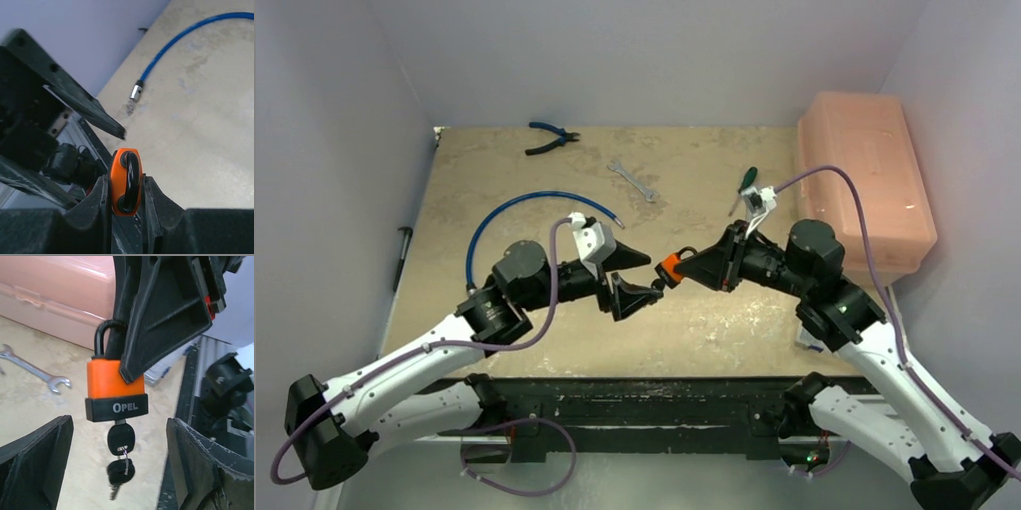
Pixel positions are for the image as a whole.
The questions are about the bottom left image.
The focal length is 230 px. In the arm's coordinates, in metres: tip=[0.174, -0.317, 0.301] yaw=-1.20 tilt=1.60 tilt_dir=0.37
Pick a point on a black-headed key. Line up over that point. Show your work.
Black-headed key: at (121, 438)
Going straight down, the gripper lands at: (116, 434)
Error right in the image ≈ 0.003 m
Error up in the image ≈ -0.001 m
Image right, in the arm's axes = (cos(yaw), sin(yaw)) = (cos(-1.20), sin(-1.20)) = (0.362, -0.932)
Image up, in the arm's axes = (-sin(yaw), cos(yaw)) = (0.932, 0.362)
Move = error right * image right + error up * image up = 0.003 * (0.362, -0.932) + (-0.001) * (0.932, 0.362) = (0.000, -0.003) m
Goal = tip + move = (0.174, -0.317) + (0.000, -0.003) = (0.174, -0.320) m
Length of the move = sqrt(0.000^2 + (-0.003)^2) = 0.003 m
Lined up already (within 0.02 m)? 0.003 < 0.02, so yes
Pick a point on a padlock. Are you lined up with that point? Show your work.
Padlock: at (116, 386)
Going straight down, the gripper lands at: (116, 434)
Error right in the image ≈ -0.003 m
Error up in the image ≈ 0.023 m
Image right, in the arm's axes = (cos(yaw), sin(yaw)) = (cos(-1.20), sin(-1.20)) = (0.362, -0.932)
Image up, in the arm's axes = (-sin(yaw), cos(yaw)) = (0.932, 0.362)
Move = error right * image right + error up * image up = -0.003 * (0.362, -0.932) + 0.023 * (0.932, 0.362) = (0.020, 0.011) m
Goal = tip + move = (0.174, -0.317) + (0.020, 0.011) = (0.194, -0.306) m
Length of the move = sqrt(0.020^2 + 0.011^2) = 0.023 m
Lined up (within 0.02 m)? 0.023 >= 0.02, so no
